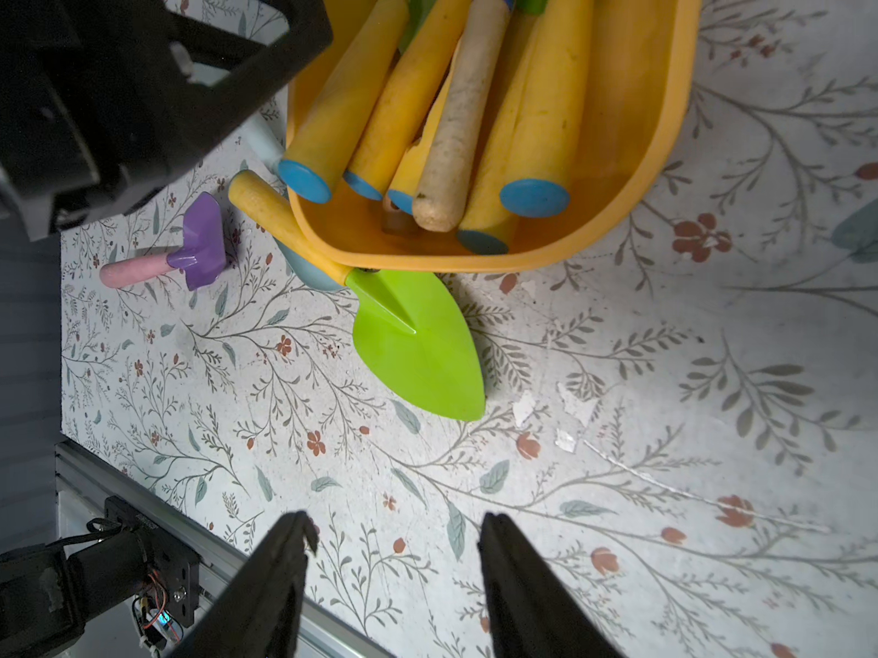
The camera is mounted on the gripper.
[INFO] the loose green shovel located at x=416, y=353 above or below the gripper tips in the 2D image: above
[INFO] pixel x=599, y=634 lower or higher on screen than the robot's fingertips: lower
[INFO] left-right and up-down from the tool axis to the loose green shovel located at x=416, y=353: right: 10mm, down: 29mm
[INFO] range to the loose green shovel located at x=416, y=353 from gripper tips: 135mm
